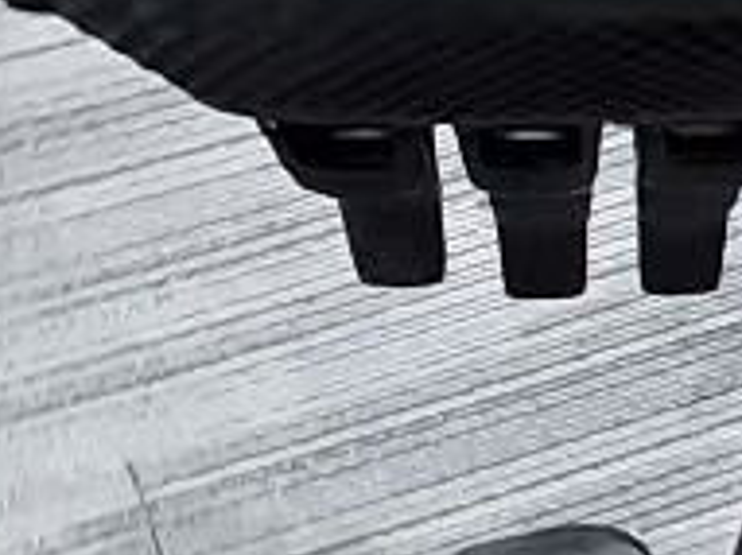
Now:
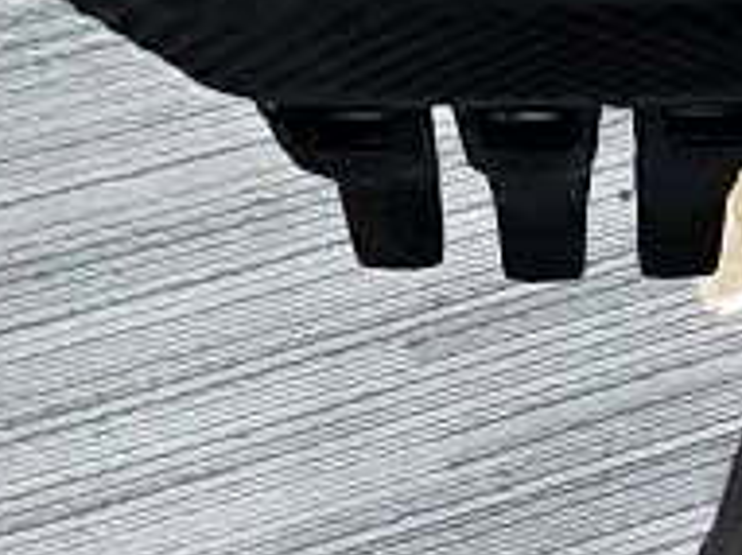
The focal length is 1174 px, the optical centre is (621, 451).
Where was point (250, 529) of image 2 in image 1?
[321, 399]
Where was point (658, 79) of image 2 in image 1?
on the gripper
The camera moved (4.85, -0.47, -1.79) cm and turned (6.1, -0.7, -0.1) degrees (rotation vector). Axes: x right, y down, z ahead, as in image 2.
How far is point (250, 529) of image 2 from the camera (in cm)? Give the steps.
In image 1: (321, 399)
Lens distortion: small
Without the rotation = (321, 399) rotated by (-6.1, 0.7, 0.1) degrees = (336, 524)
Parallax in x = 336 - 250 = 86 px
Pixels from centre = 336 - 621 = -285 px
Depth = (focal length * move right - pixels from centre * move ahead) / parallax = (1174 * 4.85 - (-285) * (-1.79)) / 86 = (5693.9 - 510.15) / 86 = 5183.75 / 86 = 60.3 cm
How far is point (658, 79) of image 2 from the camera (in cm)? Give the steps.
In image 1: it moves with the camera, so can't triangulate
Depth by eye ≈ 8.5 cm
